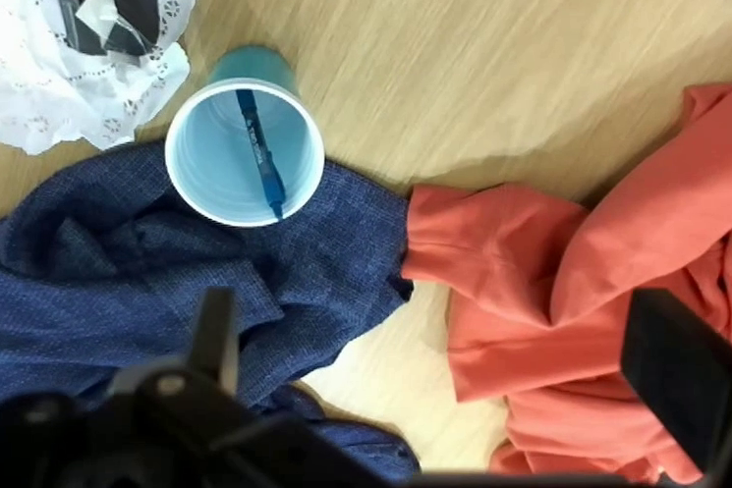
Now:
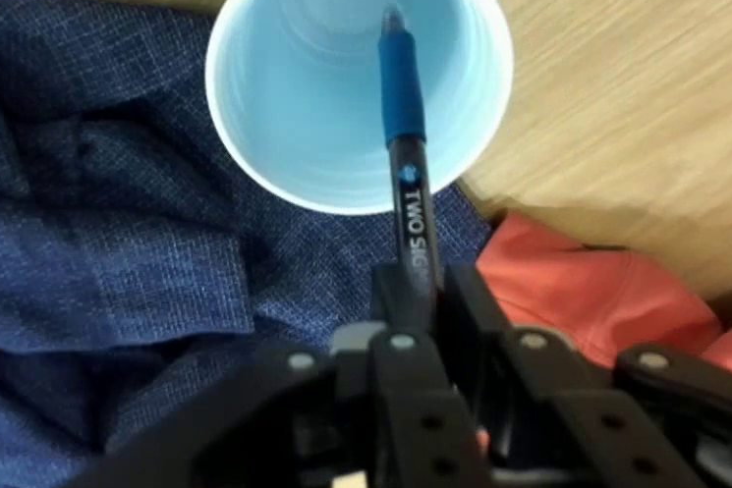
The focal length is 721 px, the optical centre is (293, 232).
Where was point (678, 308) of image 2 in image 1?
[548, 211]
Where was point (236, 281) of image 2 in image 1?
[258, 286]
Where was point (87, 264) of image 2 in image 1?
[164, 303]
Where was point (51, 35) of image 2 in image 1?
[102, 179]
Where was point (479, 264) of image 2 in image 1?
[407, 227]
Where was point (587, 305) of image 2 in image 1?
[483, 229]
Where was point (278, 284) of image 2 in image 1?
[288, 279]
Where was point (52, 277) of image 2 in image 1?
[146, 316]
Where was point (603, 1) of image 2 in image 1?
[407, 45]
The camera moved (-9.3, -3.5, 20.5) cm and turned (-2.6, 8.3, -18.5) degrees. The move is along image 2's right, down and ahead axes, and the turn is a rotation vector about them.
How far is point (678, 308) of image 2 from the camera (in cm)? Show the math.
In image 1: (548, 211)
Lens distortion: small
Corrected for the turn = (548, 211) rotated by (2.6, -8.3, 18.5) degrees = (436, 243)
Parallax in x = 436 - 678 = -242 px
Pixels from centre = 436 - 293 = 143 px
Depth = (focal length * move right - pixels from centre * move ahead) / parallax = (721 * (-9.3) - 143 * 20.5) / (-242) = (-6705.3 - 2931.5) / (-242) = -9636.8 / (-242) = 39.8 cm
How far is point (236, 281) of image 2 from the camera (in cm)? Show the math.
In image 1: (258, 286)
Lens distortion: small
Corrected for the turn = (258, 286) rotated by (2.6, -8.3, 18.5) degrees = (143, 223)
Parallax in x = 143 - 236 = -93 px
Pixels from centre = 143 - 293 = -150 px
Depth = (focal length * move right - pixels from centre * move ahead) / parallax = (721 * (-9.3) - (-150) * 20.5) / (-93) = (-6705.3 - (-3075)) / (-93) = -3630.3 / (-93) = 39.0 cm
